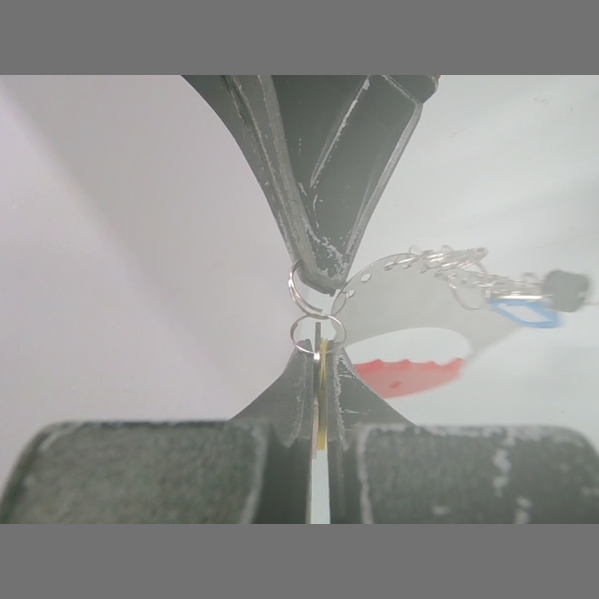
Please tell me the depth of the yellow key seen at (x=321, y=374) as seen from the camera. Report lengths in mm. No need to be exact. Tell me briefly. Close to 110 millimeters.
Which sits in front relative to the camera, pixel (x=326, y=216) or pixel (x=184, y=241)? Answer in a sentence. That's pixel (x=326, y=216).
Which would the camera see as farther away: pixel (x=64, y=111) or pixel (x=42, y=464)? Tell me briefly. Pixel (x=64, y=111).
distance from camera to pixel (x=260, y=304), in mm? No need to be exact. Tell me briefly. Estimated at 705 millimeters.
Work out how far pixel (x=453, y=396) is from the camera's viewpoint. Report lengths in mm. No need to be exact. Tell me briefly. Maybe 416 millimeters.
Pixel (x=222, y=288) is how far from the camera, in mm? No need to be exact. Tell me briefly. 673 millimeters or so.
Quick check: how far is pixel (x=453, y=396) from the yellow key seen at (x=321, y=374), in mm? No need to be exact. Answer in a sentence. I get 353 millimeters.
